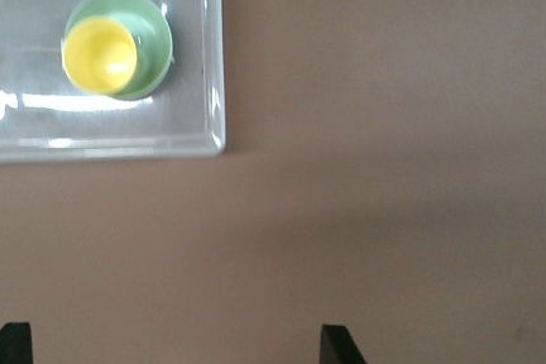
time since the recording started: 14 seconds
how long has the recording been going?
it's been going for 14 seconds.
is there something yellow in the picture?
yes, there is
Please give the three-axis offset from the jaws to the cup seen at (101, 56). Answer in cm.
left 10 centimetres, up 15 centimetres, forward 35 centimetres
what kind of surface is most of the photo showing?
it's a plain brownish flat surface.
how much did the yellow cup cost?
can't tell from the photo
